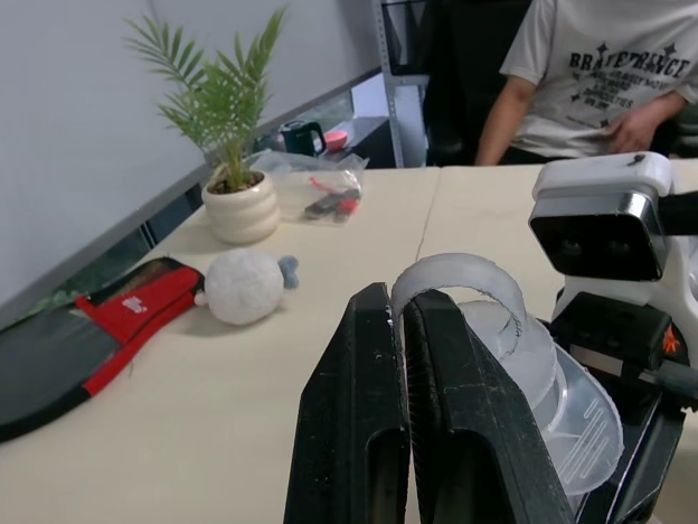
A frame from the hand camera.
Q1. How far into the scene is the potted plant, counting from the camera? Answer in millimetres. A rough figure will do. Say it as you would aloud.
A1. five hundred seventy-four millimetres

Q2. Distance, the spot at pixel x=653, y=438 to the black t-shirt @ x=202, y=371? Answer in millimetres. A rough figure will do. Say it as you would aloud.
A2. can't see any black t-shirt

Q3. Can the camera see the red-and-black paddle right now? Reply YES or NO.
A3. YES

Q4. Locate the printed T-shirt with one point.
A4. x=600, y=73

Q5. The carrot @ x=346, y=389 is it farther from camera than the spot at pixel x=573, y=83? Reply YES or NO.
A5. not in frame

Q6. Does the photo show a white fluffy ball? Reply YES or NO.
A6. YES

